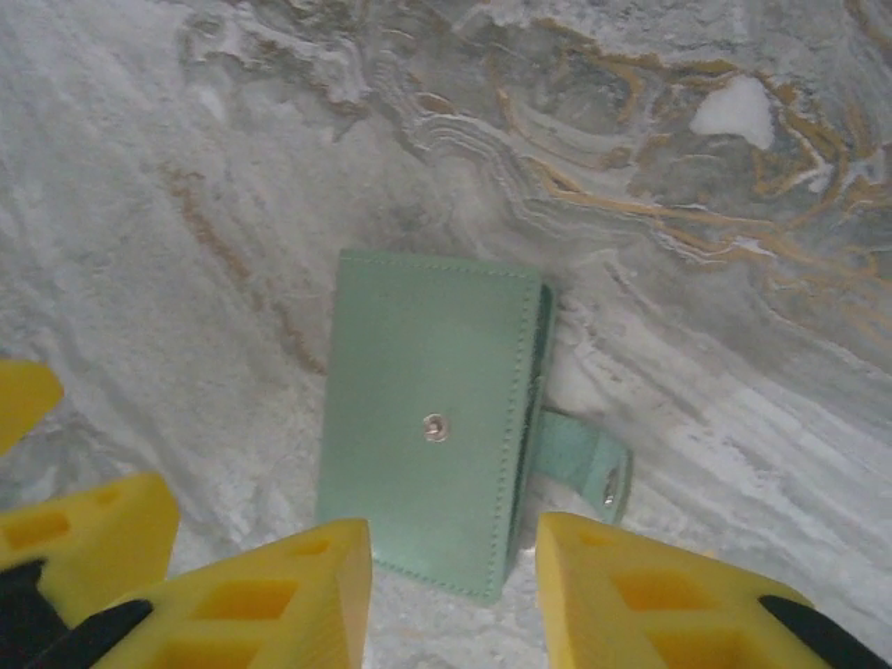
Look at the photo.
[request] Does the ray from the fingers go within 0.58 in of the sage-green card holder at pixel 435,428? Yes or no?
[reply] no
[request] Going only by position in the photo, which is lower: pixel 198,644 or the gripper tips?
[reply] pixel 198,644
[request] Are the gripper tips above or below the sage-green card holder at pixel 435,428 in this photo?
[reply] below
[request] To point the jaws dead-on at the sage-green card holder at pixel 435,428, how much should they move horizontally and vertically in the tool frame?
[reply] left 0.5 cm, then down 2.7 cm
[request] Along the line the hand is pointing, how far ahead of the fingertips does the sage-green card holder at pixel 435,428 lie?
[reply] about 7.2 cm
